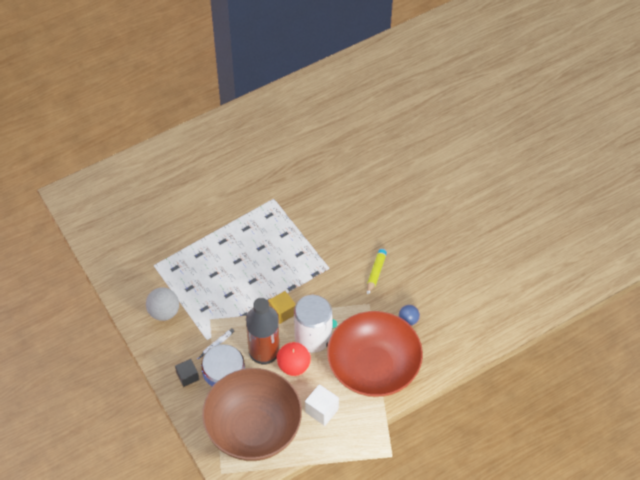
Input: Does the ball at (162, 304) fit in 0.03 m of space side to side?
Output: Nope
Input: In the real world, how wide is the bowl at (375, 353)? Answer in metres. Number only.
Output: 0.19
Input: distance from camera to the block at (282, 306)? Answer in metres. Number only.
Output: 2.65
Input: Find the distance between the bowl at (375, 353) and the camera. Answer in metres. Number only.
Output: 2.64
